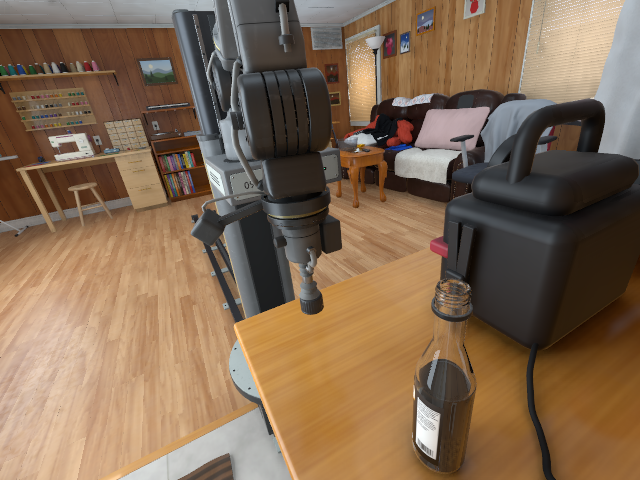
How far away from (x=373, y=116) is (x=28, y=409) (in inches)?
170.63

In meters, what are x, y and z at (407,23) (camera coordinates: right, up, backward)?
(1.118, 2.766, -3.789)

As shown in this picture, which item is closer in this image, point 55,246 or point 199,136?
point 199,136

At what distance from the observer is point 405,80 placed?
4077 millimetres

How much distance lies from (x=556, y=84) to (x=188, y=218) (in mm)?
3848

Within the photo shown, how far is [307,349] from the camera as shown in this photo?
0.411 meters

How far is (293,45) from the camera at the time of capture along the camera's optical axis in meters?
0.251

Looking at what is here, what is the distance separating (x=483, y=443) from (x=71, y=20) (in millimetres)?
5014

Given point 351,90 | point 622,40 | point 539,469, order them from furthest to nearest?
point 351,90 → point 622,40 → point 539,469

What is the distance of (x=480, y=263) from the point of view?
38.3 cm

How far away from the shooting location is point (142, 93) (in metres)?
3.971

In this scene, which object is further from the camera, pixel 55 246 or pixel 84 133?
pixel 84 133

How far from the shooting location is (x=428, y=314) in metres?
0.449

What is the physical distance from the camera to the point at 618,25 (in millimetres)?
694

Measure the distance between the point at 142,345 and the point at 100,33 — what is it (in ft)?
13.316

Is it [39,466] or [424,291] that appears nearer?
[424,291]

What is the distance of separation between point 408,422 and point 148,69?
4939 mm

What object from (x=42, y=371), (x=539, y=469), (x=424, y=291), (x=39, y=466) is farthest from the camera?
(x=42, y=371)

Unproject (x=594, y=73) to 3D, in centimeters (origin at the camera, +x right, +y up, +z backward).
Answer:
(216.2, 131.1, -233.5)

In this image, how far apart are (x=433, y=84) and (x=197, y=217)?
3289 millimetres

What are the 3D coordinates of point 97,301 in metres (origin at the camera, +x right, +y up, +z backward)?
(-1.509, -0.417, -2.011)

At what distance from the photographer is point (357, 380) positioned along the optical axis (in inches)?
14.06

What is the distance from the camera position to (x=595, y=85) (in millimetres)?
2349
